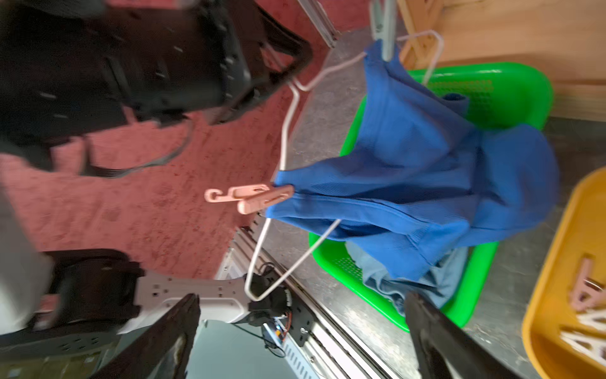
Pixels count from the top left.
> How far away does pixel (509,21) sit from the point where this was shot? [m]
~0.394 m.
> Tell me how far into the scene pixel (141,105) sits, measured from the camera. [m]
~0.116 m.
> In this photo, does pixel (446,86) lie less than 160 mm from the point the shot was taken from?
Nope.
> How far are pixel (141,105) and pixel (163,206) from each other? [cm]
~56.1 cm.
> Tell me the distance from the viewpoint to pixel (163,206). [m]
~0.587 m.
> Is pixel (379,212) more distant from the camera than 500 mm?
Nope.
